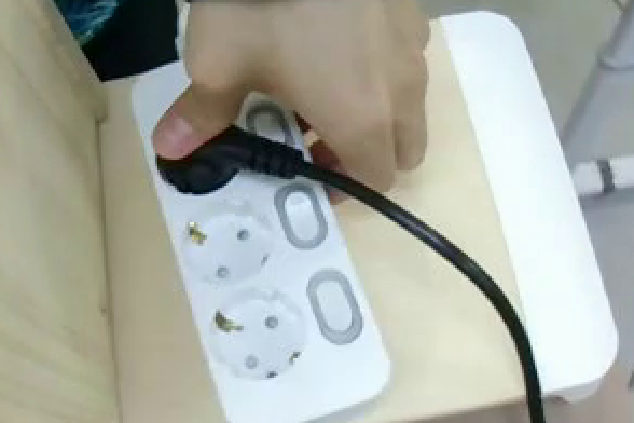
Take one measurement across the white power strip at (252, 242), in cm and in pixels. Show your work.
Physical span ≈ 6.8 cm
Opposite edges: (179, 267), (333, 216)
Span in pixels = √((333 − 179)² + (267 − 216)²) = 162 px
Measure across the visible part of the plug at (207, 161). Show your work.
Physical span ≈ 5.5 cm
Opposite edges: (160, 171), (287, 146)
Span in pixels = √((287 − 160)² + (171 − 146)²) = 129 px
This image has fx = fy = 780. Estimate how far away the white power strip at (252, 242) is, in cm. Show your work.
Distance from the camera = focal length × physical span / span in pixels = 780 × 6.8 / 162 = 32.7 cm
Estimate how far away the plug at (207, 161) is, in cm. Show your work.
Distance from the camera = focal length × physical span / span in pixels = 780 × 5.5 / 129 = 33.3 cm
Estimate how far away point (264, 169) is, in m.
0.33
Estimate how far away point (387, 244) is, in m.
0.36
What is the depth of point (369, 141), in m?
0.30
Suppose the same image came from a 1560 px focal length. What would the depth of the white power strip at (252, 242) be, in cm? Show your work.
Distance from the camera = focal length × physical span / span in pixels = 1560 × 6.8 / 162 = 65.5 cm
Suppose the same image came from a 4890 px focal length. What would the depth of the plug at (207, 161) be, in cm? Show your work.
Distance from the camera = focal length × physical span / span in pixels = 4890 × 5.5 / 129 = 208.5 cm
